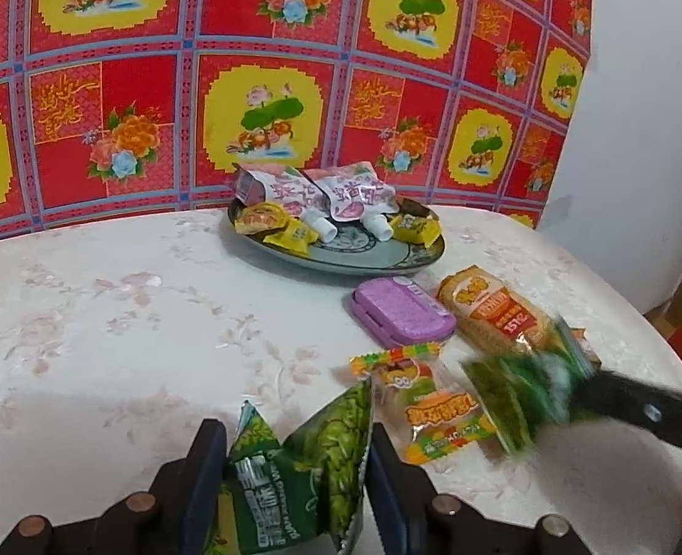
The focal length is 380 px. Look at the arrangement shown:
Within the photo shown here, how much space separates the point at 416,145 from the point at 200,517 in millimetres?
428

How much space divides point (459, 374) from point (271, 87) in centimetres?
28.6

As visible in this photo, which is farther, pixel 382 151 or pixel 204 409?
pixel 382 151

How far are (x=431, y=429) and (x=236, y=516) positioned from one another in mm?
84

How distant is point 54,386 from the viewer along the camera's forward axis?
13.3 cm

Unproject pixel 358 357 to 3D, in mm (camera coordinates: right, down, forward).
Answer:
(9, 38, 177)

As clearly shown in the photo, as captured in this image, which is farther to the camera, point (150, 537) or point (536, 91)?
point (536, 91)

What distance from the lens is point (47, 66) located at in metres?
0.203

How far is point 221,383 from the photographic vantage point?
6.29 inches

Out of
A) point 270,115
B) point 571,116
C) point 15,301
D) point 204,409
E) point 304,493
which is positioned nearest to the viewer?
point 304,493

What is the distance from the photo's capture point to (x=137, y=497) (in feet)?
0.209

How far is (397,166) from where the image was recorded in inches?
16.76

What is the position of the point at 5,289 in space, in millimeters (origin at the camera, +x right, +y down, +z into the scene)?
(-225, -2, 181)

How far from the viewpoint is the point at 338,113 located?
358mm

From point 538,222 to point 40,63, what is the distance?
734mm

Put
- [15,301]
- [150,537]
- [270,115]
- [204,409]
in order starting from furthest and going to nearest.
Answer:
[270,115] → [15,301] → [204,409] → [150,537]

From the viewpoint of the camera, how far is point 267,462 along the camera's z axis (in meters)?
0.091

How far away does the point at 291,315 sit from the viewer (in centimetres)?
21.3

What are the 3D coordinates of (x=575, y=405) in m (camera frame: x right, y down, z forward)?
(0.107, 0.051, 0.138)

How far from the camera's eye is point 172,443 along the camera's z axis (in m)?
0.127

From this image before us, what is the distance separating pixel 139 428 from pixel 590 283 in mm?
413

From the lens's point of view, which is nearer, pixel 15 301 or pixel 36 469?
pixel 36 469

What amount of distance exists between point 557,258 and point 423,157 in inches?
7.66
